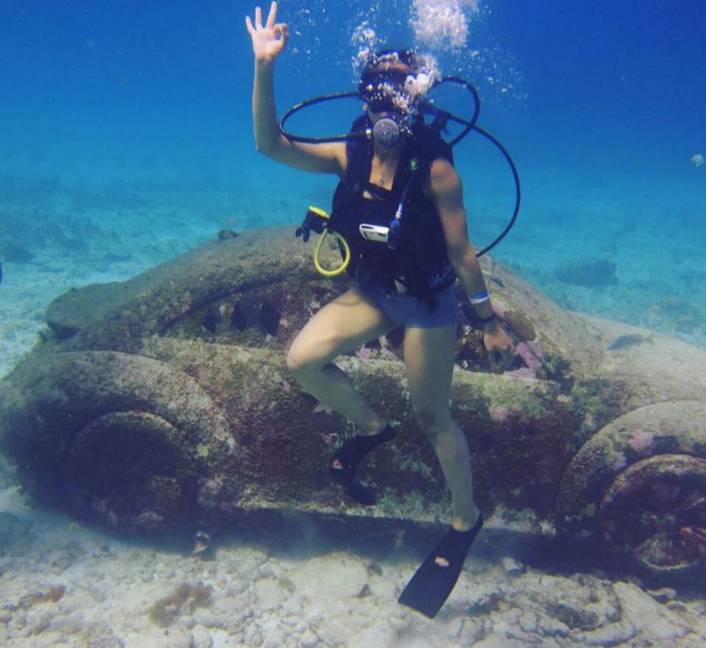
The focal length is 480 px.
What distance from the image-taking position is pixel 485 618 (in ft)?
13.8

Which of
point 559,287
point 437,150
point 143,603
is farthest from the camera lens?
point 559,287

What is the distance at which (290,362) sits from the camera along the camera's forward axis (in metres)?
3.44

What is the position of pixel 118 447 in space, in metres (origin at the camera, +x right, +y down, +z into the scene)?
(-2.15, 1.13, 4.35)

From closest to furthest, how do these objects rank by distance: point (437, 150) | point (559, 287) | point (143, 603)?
1. point (437, 150)
2. point (143, 603)
3. point (559, 287)

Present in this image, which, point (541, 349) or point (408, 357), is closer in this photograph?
point (408, 357)

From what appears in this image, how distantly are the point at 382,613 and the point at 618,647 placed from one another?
1.98 meters

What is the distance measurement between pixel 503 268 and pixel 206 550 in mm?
4788

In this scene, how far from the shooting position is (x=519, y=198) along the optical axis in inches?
143

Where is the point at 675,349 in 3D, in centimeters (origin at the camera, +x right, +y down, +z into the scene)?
(361, 29, 533)

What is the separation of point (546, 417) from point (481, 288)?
1639mm

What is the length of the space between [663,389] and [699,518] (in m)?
1.12

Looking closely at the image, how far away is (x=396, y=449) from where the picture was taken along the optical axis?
427 cm

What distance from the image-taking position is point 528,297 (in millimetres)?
5531

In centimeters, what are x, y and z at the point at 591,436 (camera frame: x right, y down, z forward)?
(211, 99, 421)

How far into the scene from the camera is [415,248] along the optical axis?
3.08 metres

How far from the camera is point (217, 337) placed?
475 cm

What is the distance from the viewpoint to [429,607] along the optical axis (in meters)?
3.92

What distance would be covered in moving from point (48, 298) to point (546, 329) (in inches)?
471

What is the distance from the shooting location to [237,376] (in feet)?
14.2

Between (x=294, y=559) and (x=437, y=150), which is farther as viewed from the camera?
(x=294, y=559)

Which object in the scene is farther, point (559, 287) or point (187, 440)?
point (559, 287)

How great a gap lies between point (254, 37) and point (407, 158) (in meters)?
1.25
